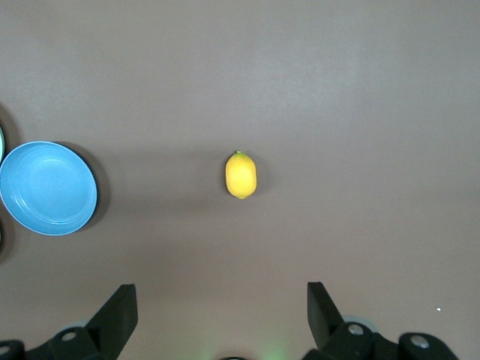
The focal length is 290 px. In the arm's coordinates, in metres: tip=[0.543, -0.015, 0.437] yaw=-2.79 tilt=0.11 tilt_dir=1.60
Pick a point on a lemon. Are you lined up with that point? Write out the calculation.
Lemon: pixel (241, 172)
Going straight down, the gripper lands at: (240, 168)
Gap right in the image ≈ 0.001 m
Gap up in the image ≈ -0.007 m
Image right, in the arm's axes = (cos(yaw), sin(yaw)) = (cos(-2.79), sin(-2.79)) = (-0.939, -0.344)
Image up, in the arm's axes = (-sin(yaw), cos(yaw)) = (0.344, -0.939)
Move = gap right × image right + gap up × image up = 0.001 × (-0.939, -0.344) + (-0.007) × (0.344, -0.939) = (-0.003, 0.006) m
Goal = tip + move = (0.543, -0.015) + (-0.003, 0.006) = (0.540, -0.009) m
Distance to move = √((-0.003)² + 0.006²) = 0.007 m
Lined up (within 0.02 m)? 0.007 < 0.02, so yes
